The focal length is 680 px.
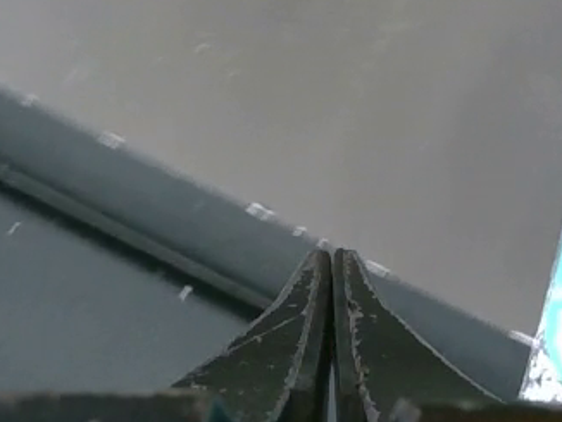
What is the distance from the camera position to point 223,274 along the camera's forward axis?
0.262 meters

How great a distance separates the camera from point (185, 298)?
25.9cm

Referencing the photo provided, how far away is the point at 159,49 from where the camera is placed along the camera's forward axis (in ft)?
0.781

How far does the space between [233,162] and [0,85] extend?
95mm

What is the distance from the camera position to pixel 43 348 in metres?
0.281

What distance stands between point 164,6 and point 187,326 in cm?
11.7

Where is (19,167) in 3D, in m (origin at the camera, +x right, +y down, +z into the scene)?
(-0.103, -0.017, 0.277)

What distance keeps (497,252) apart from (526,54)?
0.216ft

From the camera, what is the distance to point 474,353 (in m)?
0.235

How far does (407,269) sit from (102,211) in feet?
0.395

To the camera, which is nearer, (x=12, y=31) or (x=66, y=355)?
(x=12, y=31)

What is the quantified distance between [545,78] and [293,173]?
8.9cm

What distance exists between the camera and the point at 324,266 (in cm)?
13.2

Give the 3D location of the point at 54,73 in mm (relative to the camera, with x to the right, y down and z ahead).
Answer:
(-82, -51, 253)

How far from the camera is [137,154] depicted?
252 millimetres

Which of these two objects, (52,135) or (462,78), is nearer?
(462,78)

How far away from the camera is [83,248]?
267 mm

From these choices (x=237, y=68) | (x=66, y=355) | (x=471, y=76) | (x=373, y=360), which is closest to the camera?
(x=373, y=360)

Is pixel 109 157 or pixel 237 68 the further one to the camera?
pixel 109 157

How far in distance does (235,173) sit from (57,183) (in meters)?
0.078

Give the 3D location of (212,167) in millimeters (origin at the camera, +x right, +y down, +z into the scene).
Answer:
(-24, -16, 244)

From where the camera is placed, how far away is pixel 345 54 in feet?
0.719

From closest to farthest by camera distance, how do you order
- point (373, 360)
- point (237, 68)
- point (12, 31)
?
1. point (373, 360)
2. point (237, 68)
3. point (12, 31)
